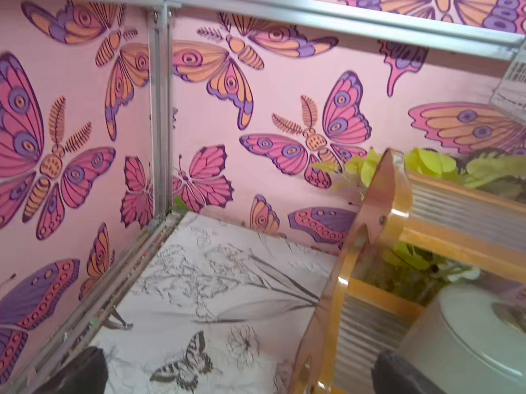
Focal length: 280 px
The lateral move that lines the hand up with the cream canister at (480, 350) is 6.1 inches to the right.
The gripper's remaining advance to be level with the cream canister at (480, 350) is 2.3 inches.
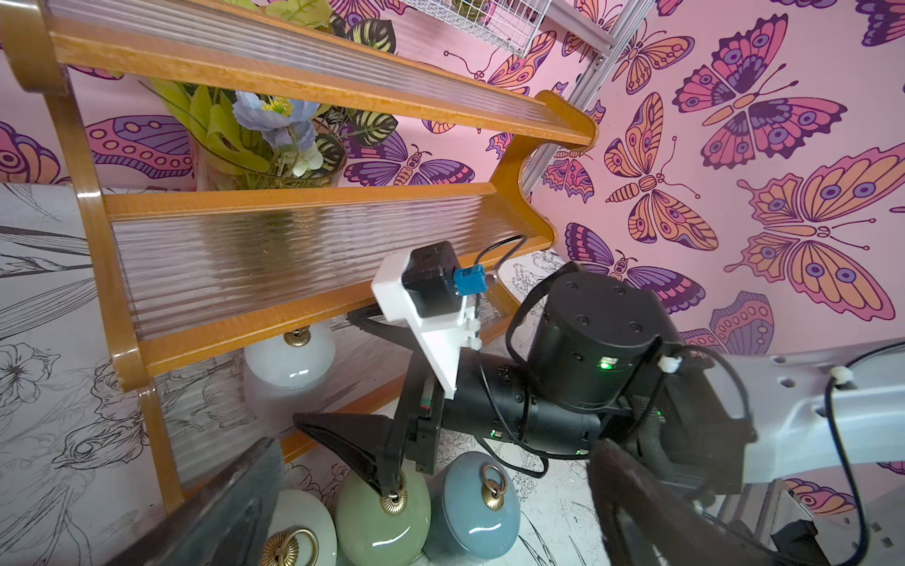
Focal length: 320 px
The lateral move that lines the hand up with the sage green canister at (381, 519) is 1.6 inches to the left.
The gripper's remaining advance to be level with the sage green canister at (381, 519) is 2.7 inches.
